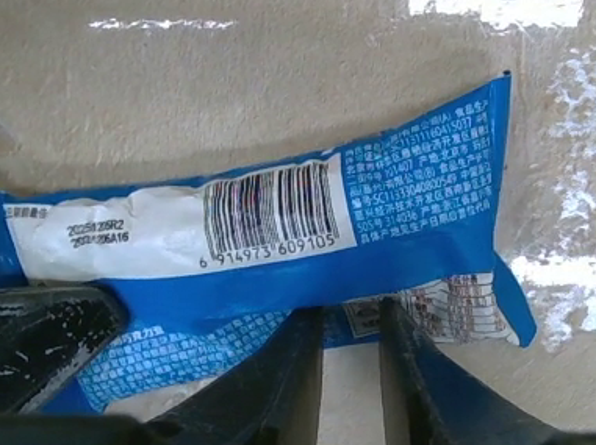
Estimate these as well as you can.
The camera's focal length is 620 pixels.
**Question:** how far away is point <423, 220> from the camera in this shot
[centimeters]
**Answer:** Approximately 12.4 centimeters

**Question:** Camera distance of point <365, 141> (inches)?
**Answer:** Approximately 5.0 inches

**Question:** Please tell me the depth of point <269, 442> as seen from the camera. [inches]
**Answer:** Approximately 3.0 inches

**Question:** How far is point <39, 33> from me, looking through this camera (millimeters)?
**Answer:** Approximately 155 millimeters

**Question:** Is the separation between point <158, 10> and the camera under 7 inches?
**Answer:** Yep

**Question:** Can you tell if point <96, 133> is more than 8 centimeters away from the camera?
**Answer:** Yep

